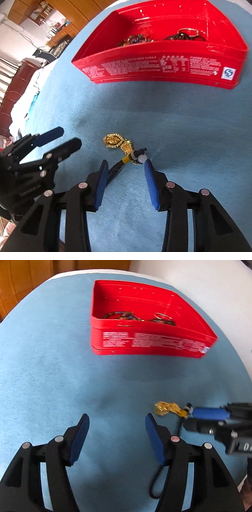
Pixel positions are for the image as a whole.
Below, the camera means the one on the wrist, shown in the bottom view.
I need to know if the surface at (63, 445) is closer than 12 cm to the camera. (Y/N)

Y

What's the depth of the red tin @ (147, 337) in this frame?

16.6 cm

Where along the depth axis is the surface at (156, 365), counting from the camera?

19.5 cm

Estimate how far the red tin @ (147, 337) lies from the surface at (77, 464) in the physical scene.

19.4 cm

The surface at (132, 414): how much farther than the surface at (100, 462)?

3.5 cm

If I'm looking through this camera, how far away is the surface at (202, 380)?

20.5 cm

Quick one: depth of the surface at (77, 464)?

10.8 cm

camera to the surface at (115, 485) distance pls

10.4 cm

